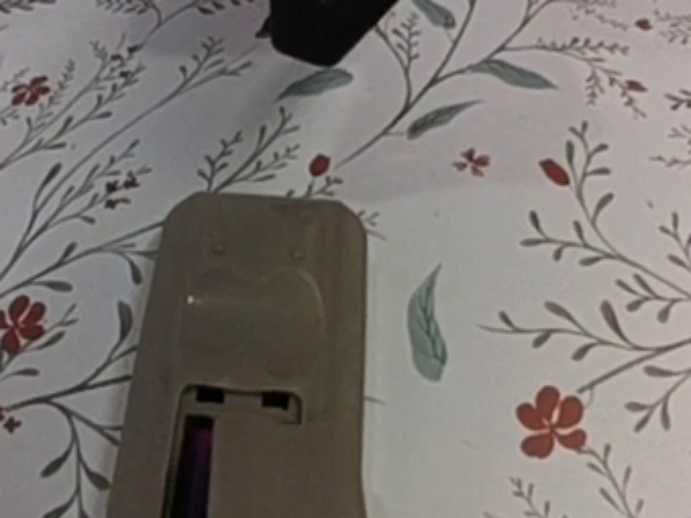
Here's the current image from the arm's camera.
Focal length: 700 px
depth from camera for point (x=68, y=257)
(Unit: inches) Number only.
6.8
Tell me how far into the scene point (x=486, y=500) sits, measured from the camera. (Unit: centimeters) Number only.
14.5
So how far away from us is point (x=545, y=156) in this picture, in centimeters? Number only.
20.5
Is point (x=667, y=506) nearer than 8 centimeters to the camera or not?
Nope.
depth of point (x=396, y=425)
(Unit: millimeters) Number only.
154
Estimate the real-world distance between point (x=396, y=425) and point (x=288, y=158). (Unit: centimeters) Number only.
8.4
